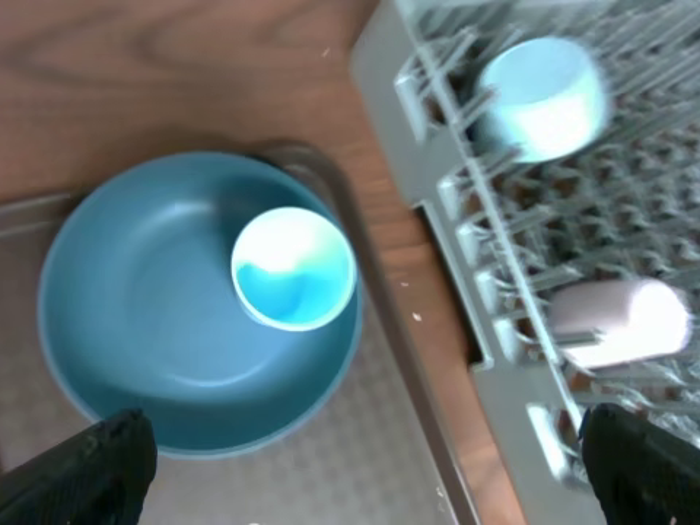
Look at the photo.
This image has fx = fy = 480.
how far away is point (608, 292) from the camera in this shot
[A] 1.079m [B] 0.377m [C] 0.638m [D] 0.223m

B

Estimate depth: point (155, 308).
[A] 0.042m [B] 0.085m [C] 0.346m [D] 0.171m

C

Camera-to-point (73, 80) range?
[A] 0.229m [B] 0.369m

B

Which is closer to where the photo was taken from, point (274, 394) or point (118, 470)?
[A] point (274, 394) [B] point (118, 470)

B

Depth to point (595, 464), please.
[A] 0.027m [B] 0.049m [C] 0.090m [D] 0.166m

C

